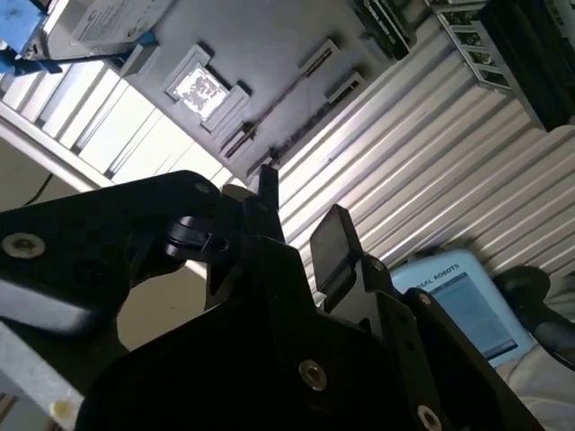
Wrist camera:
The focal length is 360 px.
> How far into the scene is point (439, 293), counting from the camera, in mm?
426
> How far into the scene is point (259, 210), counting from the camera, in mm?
113
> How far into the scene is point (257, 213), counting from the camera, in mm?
110
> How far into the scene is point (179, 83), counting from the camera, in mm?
321
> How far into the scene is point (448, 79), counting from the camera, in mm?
338
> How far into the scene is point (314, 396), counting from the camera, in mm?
60
